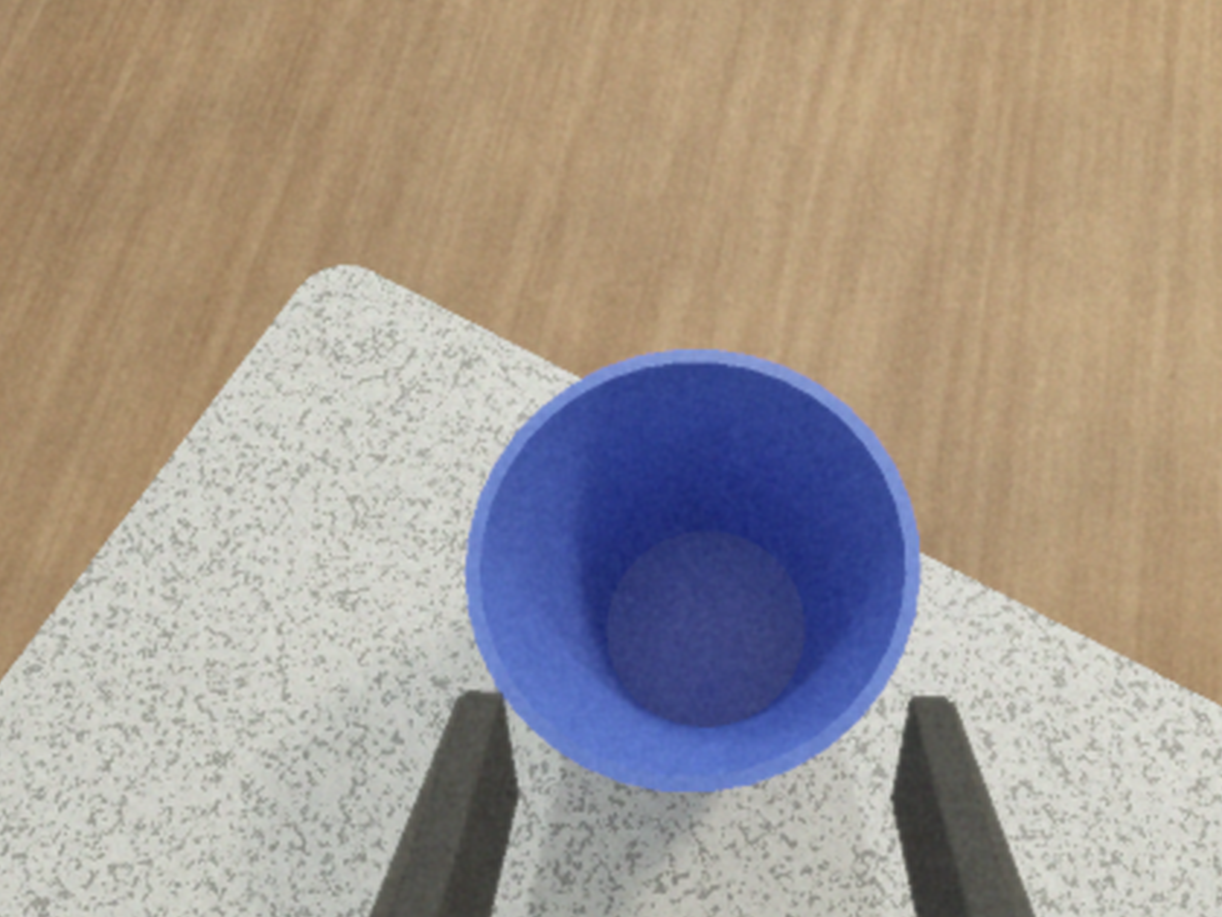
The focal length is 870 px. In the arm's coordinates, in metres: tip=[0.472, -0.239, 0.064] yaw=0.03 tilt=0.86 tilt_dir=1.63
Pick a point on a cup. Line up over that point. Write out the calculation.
Cup: pixel (693, 572)
Where the gripper would land, going straight down: (714, 756)
Offset right in the picture: about -0.008 m
Offset up in the picture: about 0.054 m
Picture right, in the arm's axes = (cos(yaw), sin(yaw)) = (cos(0.03), sin(0.03)) = (1.000, 0.030)
Picture up, in the arm's axes = (-sin(yaw), cos(yaw)) = (-0.030, 1.000)
Move = offset right * picture right + offset up * picture up = -0.008 * (1.000, 0.030) + 0.054 * (-0.030, 1.000) = (-0.010, 0.054) m
Target = tip + move = (0.472, -0.239) + (-0.010, 0.054) = (0.462, -0.185) m
Length of the move = sqrt((-0.010)^2 + 0.054^2) = 0.055 m
Lined up already (within 0.02 m)? 0.055 >= 0.02, so no
